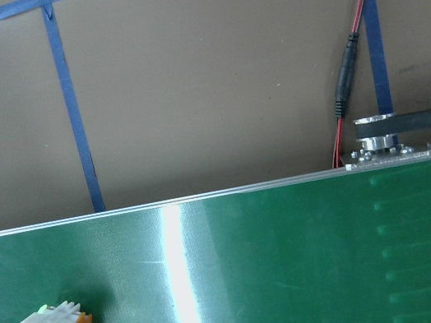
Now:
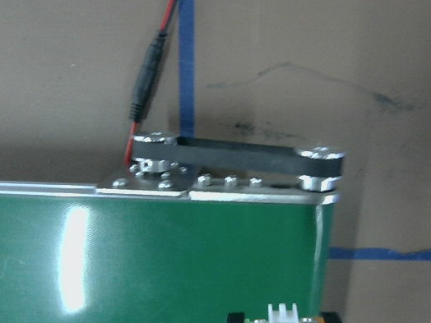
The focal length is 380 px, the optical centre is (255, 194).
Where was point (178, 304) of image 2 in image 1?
out of view
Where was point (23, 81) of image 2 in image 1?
[239, 109]
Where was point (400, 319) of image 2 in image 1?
out of view
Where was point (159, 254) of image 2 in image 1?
[414, 218]
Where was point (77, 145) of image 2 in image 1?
[289, 153]
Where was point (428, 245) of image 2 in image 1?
out of view
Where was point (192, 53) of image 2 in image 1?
[382, 46]
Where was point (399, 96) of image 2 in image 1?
out of view
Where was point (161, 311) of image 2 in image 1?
[422, 277]
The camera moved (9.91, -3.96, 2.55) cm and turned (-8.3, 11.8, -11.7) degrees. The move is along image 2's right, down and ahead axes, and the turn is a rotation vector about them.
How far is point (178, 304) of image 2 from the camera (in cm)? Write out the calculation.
In image 1: out of view, so can't triangulate
Estimated depth: about 22.6 cm
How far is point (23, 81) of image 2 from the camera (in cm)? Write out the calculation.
In image 1: (239, 109)
Lens distortion: small
With the camera's turn undone = (239, 109) rotated by (8.3, -11.8, 11.7) degrees = (182, 36)
Disparity in x = 182 - 23 = 159 px
Pixels from centre = 182 - 255 = -73 px
Depth = (focal length * move right - pixels from centre * move ahead) / disparity = (380 * 9.91 - (-73) * 2.55) / 159 = (3765.8 - (-186.15)) / 159 = 3951.95 / 159 = 24.9 cm
